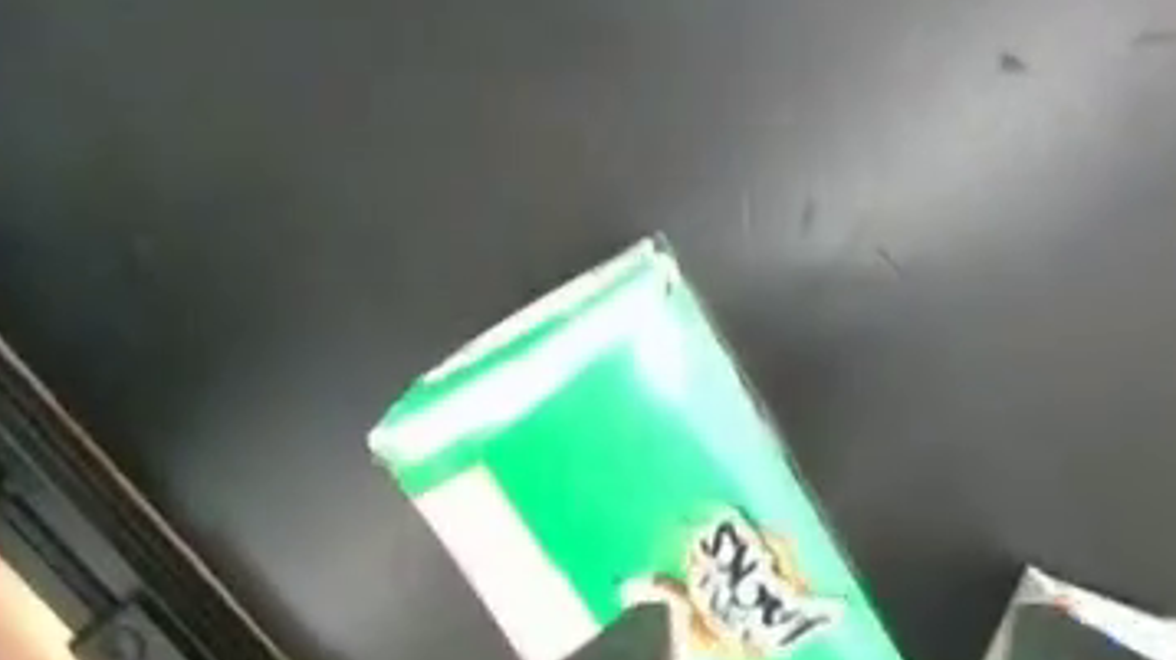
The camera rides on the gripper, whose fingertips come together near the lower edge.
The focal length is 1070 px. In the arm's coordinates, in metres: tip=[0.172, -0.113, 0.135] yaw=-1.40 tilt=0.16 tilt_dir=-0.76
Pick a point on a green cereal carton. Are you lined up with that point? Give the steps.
Green cereal carton: at (583, 451)
Spot straight below the gripper: (802, 560)
Gap right in the picture ≈ -0.027 m
Gap up in the picture ≈ 0.015 m
Picture right, in the arm's axes = (cos(yaw), sin(yaw)) = (cos(-1.40), sin(-1.40)) = (0.170, -0.985)
Picture up, in the arm's axes = (-sin(yaw), cos(yaw)) = (0.985, 0.170)
Move = gap right · picture right + gap up · picture up = -0.027 · (0.170, -0.985) + 0.015 · (0.985, 0.170) = (0.010, 0.029) m
New position = tip + move = (0.172, -0.113) + (0.010, 0.029) = (0.182, -0.084) m
Distance to move = √(0.010² + 0.029²) = 0.031 m
Lined up (within 0.02 m)? 0.031 ≥ 0.02, so no
